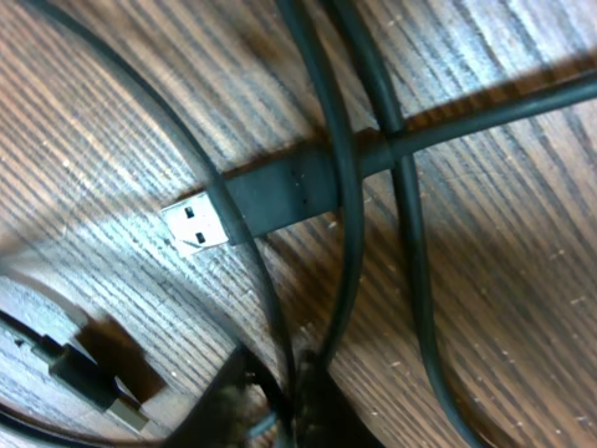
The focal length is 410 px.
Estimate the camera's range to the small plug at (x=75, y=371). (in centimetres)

about 10.6cm

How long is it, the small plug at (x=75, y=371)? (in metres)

about 0.038m

